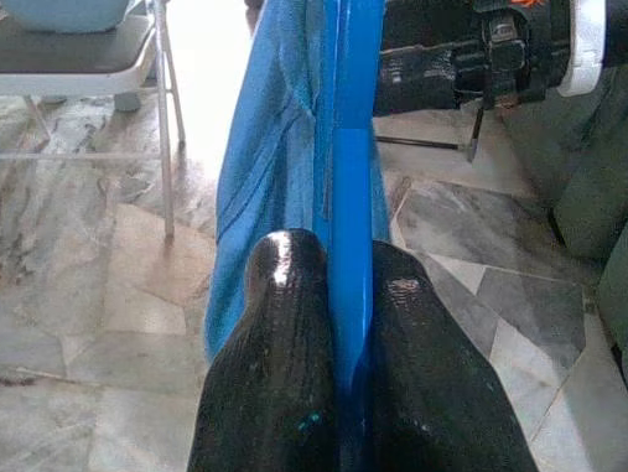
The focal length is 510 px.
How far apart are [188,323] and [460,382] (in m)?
0.986

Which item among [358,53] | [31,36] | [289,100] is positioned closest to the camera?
[358,53]

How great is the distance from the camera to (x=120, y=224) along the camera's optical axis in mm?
1174

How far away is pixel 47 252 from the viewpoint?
1097 mm

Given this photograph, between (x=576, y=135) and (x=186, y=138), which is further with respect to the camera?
(x=186, y=138)

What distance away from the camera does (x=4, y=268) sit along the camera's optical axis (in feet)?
3.468

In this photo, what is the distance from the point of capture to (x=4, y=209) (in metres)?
1.179

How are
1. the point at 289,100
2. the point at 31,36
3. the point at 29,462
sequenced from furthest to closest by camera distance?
1. the point at 31,36
2. the point at 29,462
3. the point at 289,100

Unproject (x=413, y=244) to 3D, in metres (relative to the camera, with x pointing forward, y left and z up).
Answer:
(1.206, -0.235, -0.020)

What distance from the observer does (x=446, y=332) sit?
6.7 centimetres

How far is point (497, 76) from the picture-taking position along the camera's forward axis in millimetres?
211

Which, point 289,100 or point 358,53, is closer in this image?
point 358,53

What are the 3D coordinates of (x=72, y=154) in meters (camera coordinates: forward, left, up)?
(1.269, 0.617, 0.210)

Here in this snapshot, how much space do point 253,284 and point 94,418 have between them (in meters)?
0.908

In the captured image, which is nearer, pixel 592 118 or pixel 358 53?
pixel 358 53

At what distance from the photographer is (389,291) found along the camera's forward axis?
0.074 m

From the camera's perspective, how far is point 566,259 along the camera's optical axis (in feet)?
3.976

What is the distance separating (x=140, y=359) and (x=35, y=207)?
1.720 feet

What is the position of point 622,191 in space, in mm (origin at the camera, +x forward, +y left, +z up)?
(980, -590, 86)

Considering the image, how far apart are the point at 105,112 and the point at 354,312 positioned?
1.614m

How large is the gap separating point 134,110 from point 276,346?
1.606 meters

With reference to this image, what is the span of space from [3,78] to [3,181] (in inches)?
17.80

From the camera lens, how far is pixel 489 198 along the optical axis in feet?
4.435
